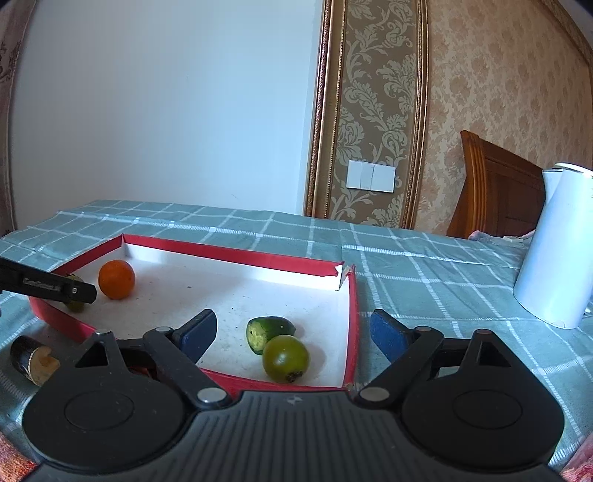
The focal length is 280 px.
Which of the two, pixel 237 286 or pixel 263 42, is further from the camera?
pixel 263 42

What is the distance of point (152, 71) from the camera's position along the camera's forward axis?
70.1cm

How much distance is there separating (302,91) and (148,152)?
55.2 centimetres

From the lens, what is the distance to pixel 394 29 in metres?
0.695

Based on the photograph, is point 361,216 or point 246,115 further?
point 361,216

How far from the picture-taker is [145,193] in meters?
0.843

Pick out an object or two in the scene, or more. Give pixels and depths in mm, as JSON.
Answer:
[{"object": "cut green fruit", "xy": [269, 330], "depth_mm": 210}]

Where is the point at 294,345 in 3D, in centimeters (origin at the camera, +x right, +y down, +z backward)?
(0.0, 6.8, -18.5)

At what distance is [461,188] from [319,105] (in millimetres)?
704

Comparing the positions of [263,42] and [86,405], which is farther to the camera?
[263,42]

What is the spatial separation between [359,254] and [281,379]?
0.310 metres

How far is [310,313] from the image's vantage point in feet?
0.908

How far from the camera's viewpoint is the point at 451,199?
39.74 inches

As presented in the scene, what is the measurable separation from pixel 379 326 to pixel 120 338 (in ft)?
0.705

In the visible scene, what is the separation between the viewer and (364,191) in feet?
2.877

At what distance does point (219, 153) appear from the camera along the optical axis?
0.843 metres

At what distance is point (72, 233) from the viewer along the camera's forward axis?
16.30 inches

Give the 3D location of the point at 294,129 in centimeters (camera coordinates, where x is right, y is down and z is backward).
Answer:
(0.1, -38.6, -85.5)
